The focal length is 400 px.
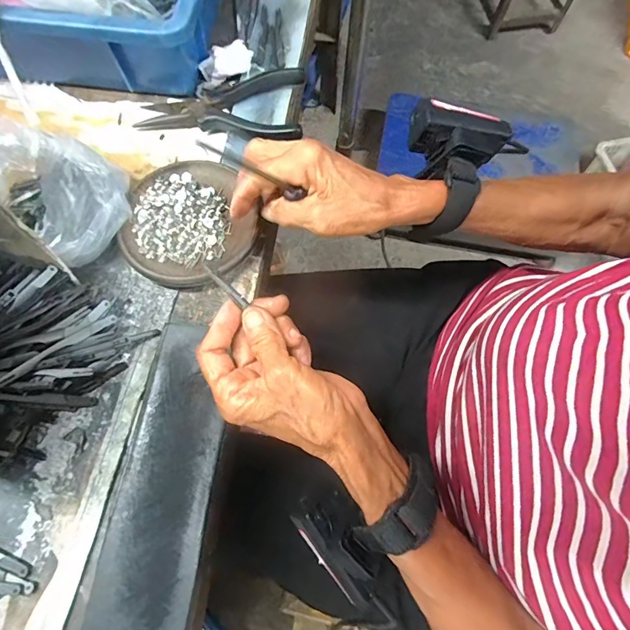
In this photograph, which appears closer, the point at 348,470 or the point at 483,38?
the point at 348,470

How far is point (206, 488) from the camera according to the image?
0.846ft

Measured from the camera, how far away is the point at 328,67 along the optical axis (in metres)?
1.10

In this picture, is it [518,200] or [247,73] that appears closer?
[518,200]

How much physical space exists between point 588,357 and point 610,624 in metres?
0.13

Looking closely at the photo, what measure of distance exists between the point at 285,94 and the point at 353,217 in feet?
0.61

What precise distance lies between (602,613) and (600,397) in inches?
4.18

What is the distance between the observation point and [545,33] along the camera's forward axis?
1.32m

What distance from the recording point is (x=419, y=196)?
0.919ft

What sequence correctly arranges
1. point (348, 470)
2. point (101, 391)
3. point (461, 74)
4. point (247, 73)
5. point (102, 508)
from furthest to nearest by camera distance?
point (461, 74), point (247, 73), point (101, 391), point (102, 508), point (348, 470)

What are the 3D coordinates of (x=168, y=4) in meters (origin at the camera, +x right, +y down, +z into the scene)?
(-0.133, -0.281, 0.364)

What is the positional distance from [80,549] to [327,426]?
0.593ft

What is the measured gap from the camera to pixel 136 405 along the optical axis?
11.22 inches

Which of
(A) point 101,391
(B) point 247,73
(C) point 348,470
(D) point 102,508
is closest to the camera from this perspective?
(C) point 348,470

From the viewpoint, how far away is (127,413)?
28.4cm

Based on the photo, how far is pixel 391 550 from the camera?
231 millimetres

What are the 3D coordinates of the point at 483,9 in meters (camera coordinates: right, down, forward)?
(0.561, -1.019, 1.344)

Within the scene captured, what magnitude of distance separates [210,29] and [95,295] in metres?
0.30

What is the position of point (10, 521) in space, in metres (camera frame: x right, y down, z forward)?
(-0.198, 0.134, 0.262)

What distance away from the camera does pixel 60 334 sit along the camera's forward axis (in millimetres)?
276

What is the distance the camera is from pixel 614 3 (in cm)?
149.1

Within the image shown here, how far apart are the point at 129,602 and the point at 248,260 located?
0.782 feet

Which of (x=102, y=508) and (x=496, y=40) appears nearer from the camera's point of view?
(x=102, y=508)
